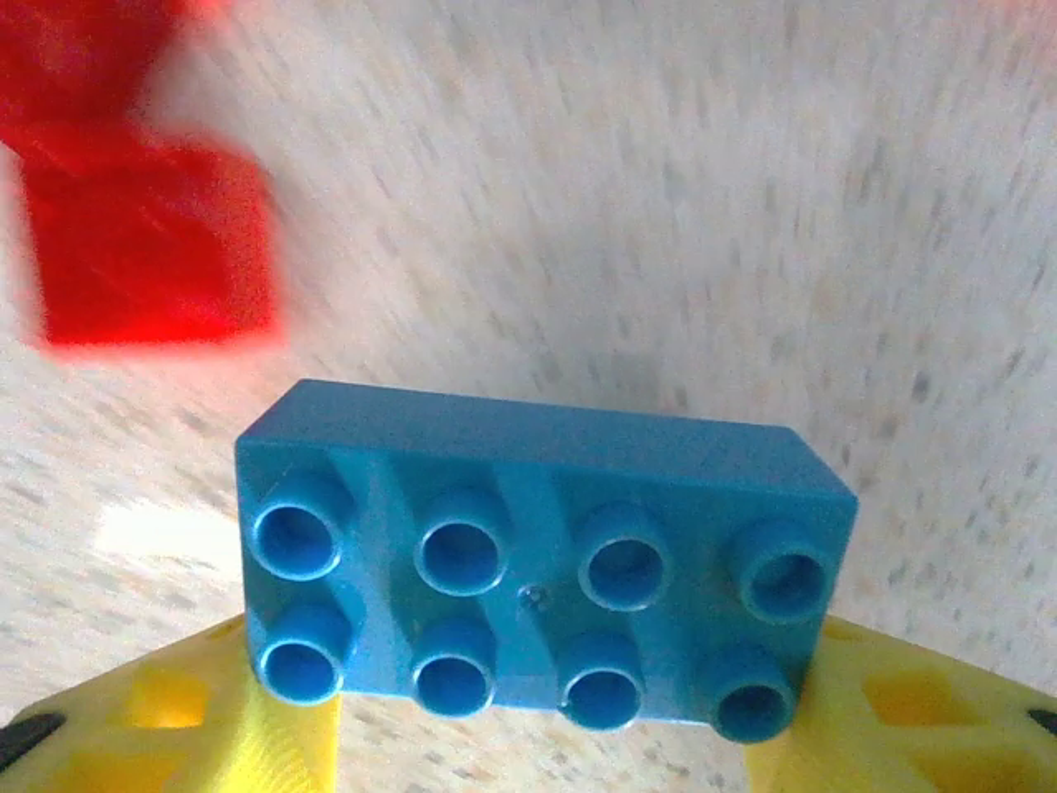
If the red lego near [149, 223] tows the blue lego near [464, 554] behind it, which way is the pair heading in the image, right or left? Answer: Left
If the wrist rolled 180 degrees so the camera is upside down, would the blue lego near [464, 554] show up to the right or left of the red lego near [149, 223]? Answer: Left
